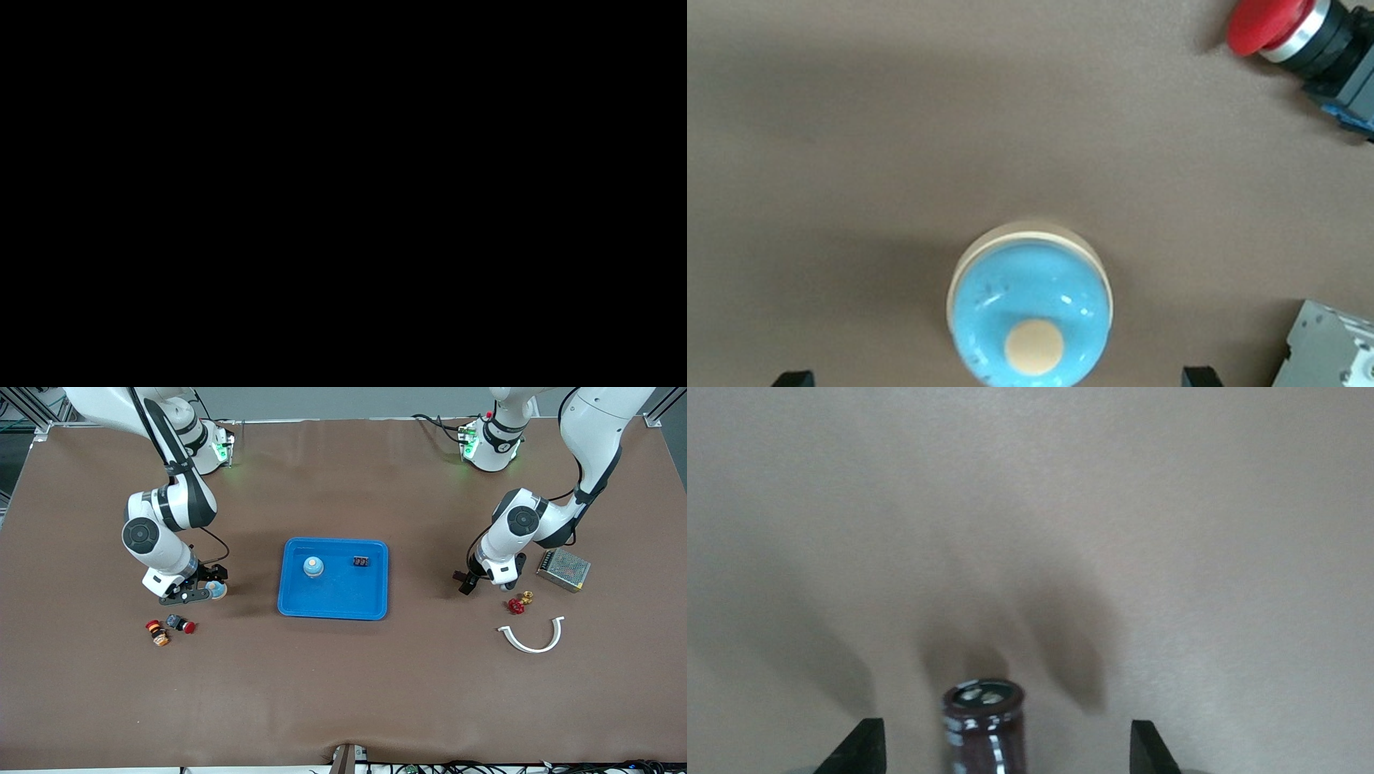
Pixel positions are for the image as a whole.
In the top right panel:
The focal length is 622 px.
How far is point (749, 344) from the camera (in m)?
0.251
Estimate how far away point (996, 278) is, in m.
0.218
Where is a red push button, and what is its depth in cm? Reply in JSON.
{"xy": [1340, 48], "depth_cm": 20.6}
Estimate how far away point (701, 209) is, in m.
0.240
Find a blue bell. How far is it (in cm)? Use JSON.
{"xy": [1031, 313], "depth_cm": 21.2}
